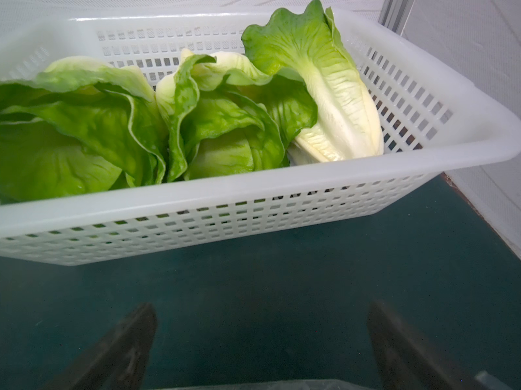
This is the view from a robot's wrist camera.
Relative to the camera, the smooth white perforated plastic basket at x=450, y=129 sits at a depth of eighteen centimetres.
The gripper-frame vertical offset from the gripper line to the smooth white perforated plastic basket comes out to five centimetres up.
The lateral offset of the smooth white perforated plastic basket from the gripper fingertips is sixteen centimetres to the right.
